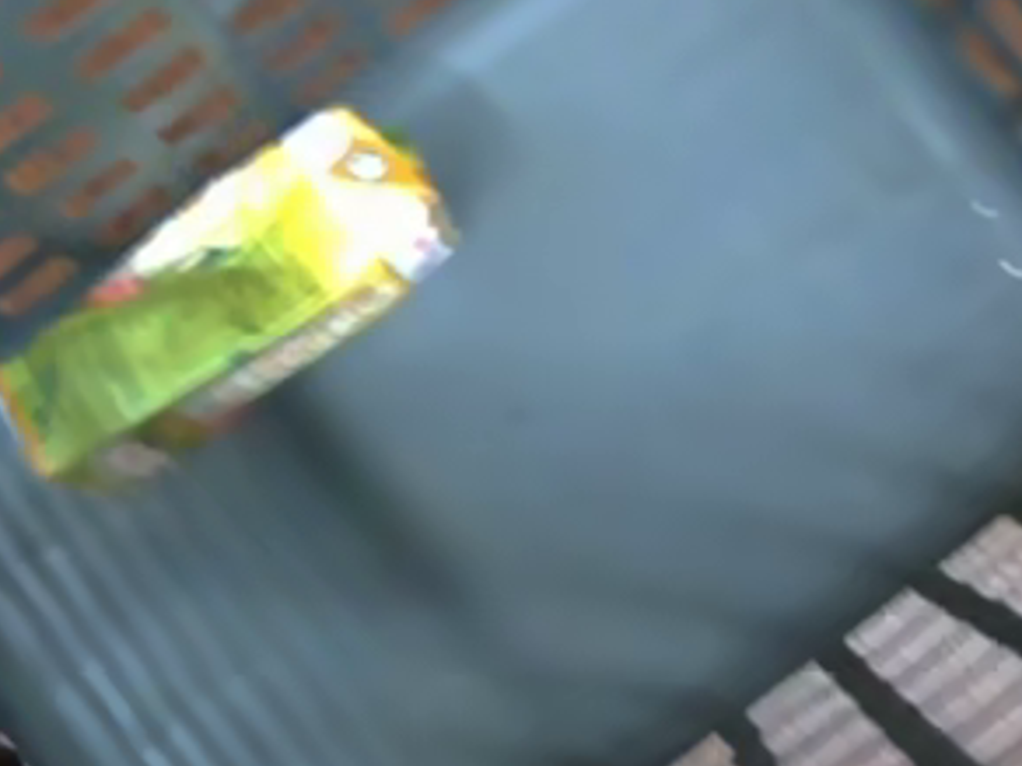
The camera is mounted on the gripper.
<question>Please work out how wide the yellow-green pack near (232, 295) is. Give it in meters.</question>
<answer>Maybe 0.058 meters.</answer>
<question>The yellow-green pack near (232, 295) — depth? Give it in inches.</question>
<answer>Close to 12.3 inches.</answer>
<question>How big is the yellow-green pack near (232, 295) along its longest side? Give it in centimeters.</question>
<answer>13.1 centimeters, roughly.</answer>
